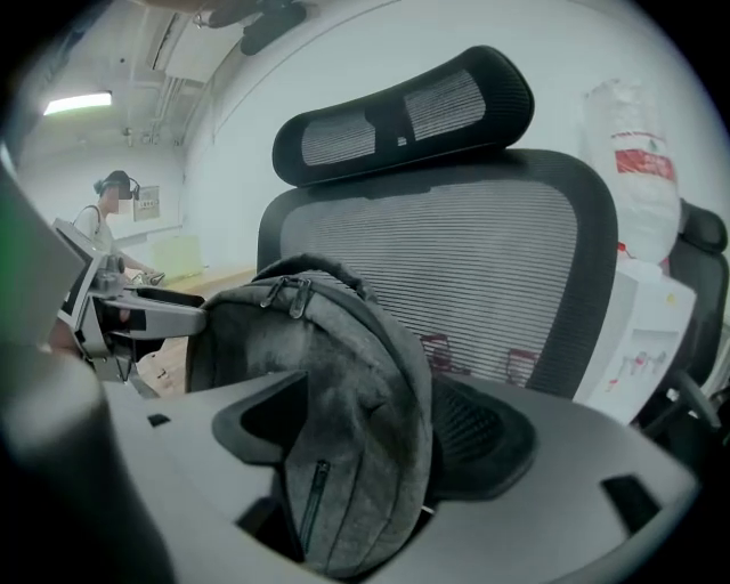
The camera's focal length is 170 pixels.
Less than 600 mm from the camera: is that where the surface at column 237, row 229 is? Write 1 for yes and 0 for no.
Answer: 0
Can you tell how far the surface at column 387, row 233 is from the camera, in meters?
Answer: Roughly 0.209 m.
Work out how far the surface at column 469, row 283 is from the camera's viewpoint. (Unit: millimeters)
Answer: About 160 mm from the camera.
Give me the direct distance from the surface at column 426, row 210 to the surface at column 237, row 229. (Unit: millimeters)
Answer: approx 1252 mm
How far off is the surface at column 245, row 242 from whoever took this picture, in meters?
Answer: It's 0.963 m away.
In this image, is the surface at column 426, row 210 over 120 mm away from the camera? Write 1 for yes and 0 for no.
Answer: 1
